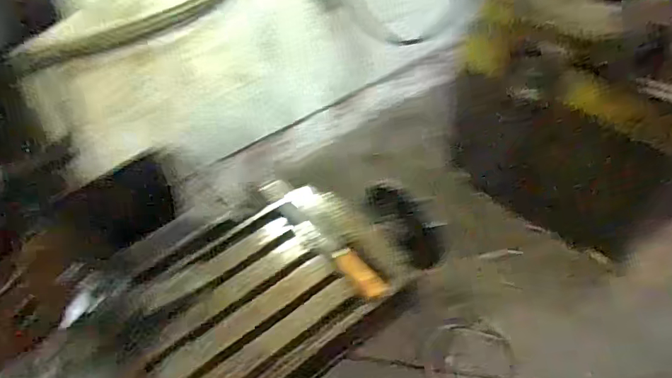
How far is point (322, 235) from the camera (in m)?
0.672
